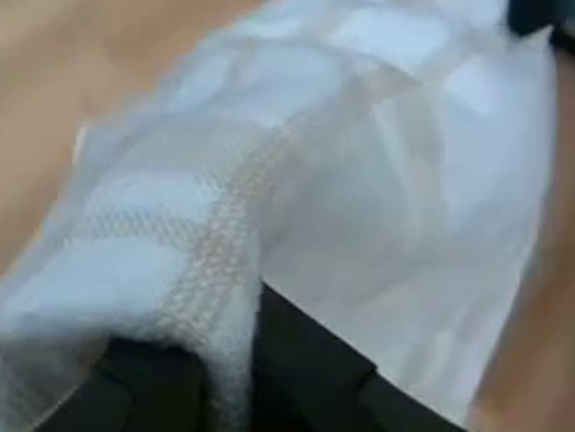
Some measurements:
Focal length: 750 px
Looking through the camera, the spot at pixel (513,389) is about 436 millimetres away.
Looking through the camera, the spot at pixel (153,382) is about 71 millimetres away.
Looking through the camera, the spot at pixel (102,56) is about 470 millimetres away.
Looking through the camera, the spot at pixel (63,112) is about 435 millimetres away.
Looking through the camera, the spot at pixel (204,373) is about 76 millimetres away.
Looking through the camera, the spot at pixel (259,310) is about 90 millimetres away.
